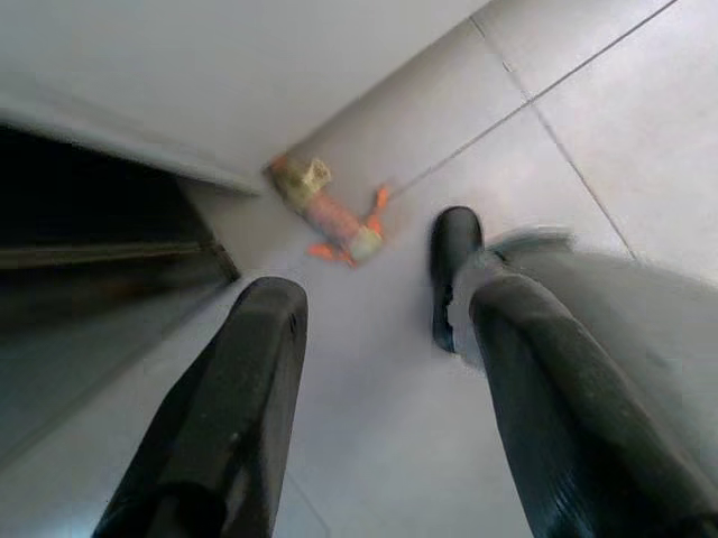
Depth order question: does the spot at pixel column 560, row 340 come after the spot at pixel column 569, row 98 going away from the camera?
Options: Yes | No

No

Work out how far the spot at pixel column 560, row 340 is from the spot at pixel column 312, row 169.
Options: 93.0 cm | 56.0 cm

56.0 cm

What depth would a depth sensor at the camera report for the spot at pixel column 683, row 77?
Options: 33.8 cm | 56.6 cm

56.6 cm

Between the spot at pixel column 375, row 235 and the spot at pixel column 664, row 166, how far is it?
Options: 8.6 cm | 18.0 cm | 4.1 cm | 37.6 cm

37.6 cm

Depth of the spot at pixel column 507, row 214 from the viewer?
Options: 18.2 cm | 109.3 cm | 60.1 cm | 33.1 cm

60.1 cm

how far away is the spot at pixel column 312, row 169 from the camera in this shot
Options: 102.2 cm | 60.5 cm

60.5 cm

